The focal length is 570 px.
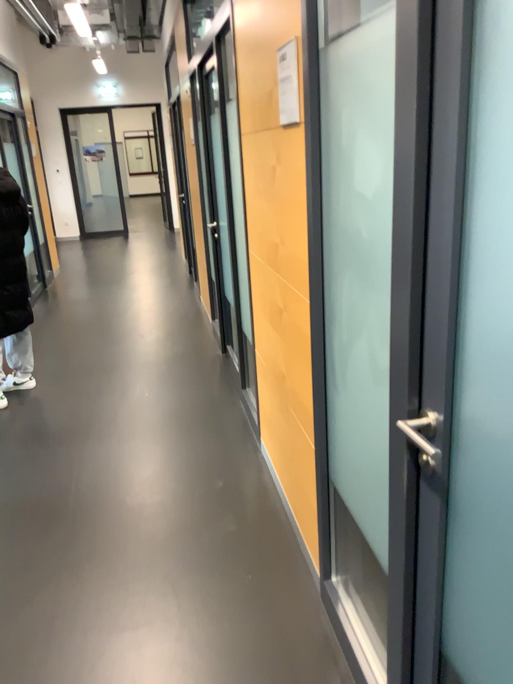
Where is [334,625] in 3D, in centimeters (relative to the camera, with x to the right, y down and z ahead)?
(25, 93, 181)

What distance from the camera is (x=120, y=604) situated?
200 cm

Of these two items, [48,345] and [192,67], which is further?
[48,345]

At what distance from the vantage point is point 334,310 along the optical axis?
156 cm

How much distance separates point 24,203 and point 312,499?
290cm

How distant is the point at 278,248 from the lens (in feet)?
6.71

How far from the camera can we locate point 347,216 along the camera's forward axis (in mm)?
1364

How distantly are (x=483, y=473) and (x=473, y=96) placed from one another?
577mm

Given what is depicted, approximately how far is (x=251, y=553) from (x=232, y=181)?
5.88 feet

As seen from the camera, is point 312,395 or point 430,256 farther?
point 312,395

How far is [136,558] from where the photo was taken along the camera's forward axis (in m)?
2.22

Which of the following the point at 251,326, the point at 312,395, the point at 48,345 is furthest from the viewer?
the point at 48,345

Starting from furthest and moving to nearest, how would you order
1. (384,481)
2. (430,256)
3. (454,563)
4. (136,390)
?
(136,390)
(384,481)
(454,563)
(430,256)

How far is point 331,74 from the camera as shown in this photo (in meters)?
1.30

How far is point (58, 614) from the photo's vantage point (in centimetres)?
198

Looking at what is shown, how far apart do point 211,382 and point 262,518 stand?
61.7 inches

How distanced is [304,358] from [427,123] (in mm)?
1025

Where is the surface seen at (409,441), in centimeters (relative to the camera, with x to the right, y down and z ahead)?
(30, 21, 110)

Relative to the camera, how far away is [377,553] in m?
1.38

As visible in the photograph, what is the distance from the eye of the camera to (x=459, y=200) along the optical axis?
2.95 ft

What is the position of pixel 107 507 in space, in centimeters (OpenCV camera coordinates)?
(-67, 78, 255)

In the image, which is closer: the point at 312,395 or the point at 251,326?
the point at 312,395

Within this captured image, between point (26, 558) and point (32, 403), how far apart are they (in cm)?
164
